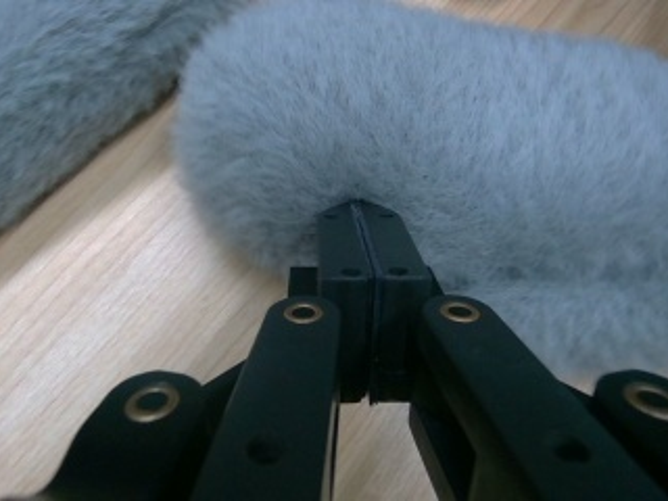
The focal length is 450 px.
From the viewpoint of this photo, the surface at (270,63) is 10.0 cm away.
The Euclidean distance from the surface at (562,297) to the surface at (40,163) measures 13.4 cm.
Out of the surface at (40,163) and the surface at (518,19), the one further from the camera is the surface at (518,19).
The camera is separated from the surface at (424,209) by 10.6 cm.
Seen from the camera, the surface at (562,297) lies at a depth of 10.6 cm.
From the viewpoint of this photo, the surface at (61,451) is 10.4 cm away.
The camera is separated from the surface at (554,276) by 10.8 cm.
